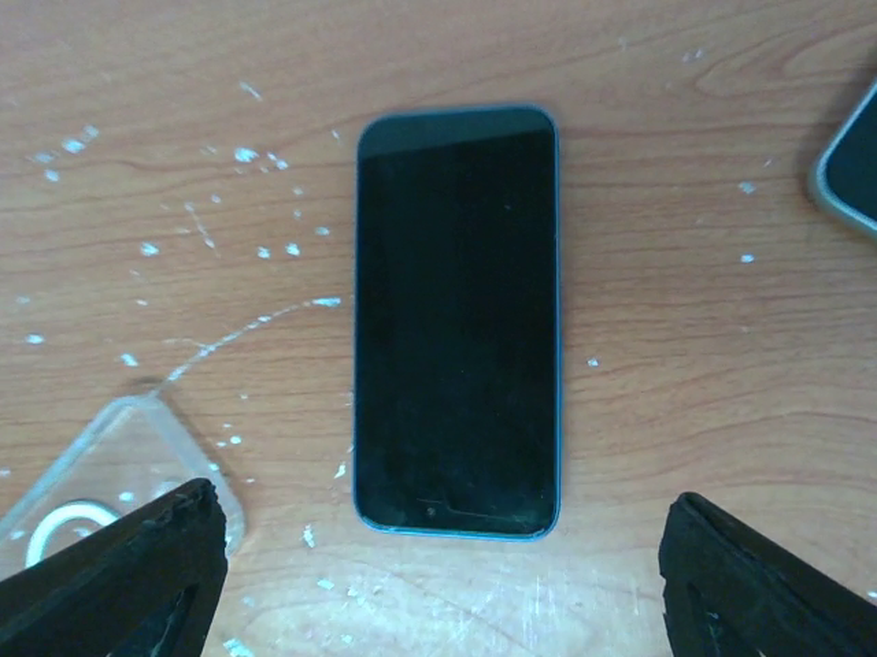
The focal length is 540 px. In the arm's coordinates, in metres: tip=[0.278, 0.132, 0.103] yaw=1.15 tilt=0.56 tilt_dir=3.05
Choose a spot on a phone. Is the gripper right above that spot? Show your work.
Phone: pixel (458, 229)
Going straight down, the gripper lands at: (498, 434)
Offset right in the image ≈ -0.013 m
Offset up in the image ≈ 0.070 m
Image right, in the arm's axes = (cos(yaw), sin(yaw)) = (cos(1.15), sin(1.15)) = (0.408, 0.913)
Image up, in the arm's axes = (-sin(yaw), cos(yaw)) = (-0.913, 0.408)
Move = offset right × image right + offset up × image up = -0.013 × (0.408, 0.913) + 0.070 × (-0.913, 0.408) = (-0.069, 0.017) m
New position = tip + move = (0.278, 0.132) + (-0.069, 0.017) = (0.209, 0.149) m
Length of the move = √((-0.069)² + 0.017²) = 0.071 m
Lined up (within 0.02 m)? 0.071 ≥ 0.02, so no
